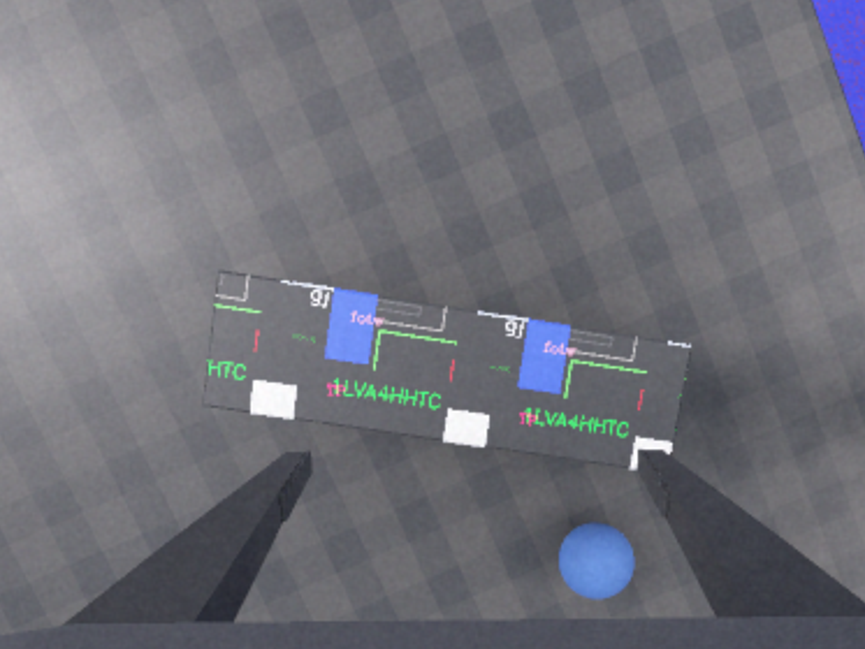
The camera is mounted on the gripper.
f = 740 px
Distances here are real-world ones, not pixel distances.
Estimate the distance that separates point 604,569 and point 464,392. 8.5 centimeters
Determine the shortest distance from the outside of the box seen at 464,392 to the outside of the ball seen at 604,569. 2.9 centimeters
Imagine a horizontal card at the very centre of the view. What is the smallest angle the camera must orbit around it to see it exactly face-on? 1°
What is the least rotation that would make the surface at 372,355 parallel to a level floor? 0°
